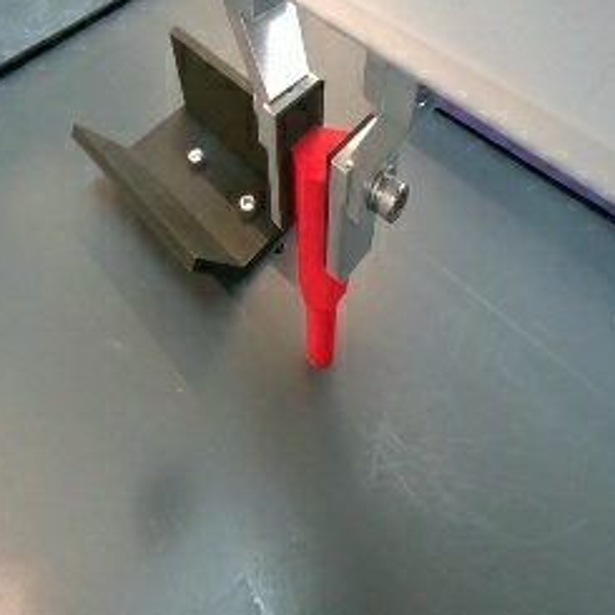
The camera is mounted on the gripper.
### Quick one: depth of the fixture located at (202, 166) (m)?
approx. 0.26 m

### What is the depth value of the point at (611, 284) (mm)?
approx. 228 mm

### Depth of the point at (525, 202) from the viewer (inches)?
approx. 10 in

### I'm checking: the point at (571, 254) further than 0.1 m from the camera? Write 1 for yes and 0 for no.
1

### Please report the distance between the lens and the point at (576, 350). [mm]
approx. 211 mm

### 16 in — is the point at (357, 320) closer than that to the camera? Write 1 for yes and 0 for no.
1

